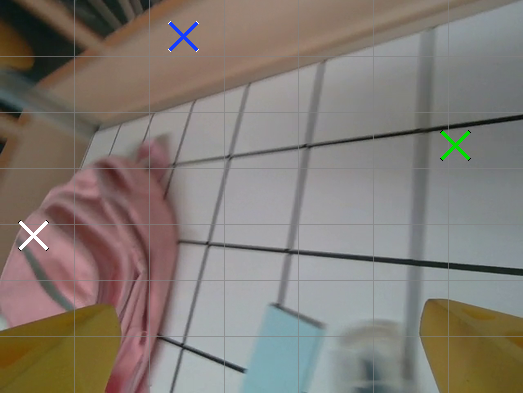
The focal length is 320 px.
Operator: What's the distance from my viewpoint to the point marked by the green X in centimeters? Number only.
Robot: 22.4
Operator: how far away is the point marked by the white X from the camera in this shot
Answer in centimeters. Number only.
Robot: 40.6
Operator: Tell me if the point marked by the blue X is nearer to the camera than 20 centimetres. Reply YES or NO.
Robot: NO
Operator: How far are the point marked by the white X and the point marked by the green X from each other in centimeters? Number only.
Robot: 47.1
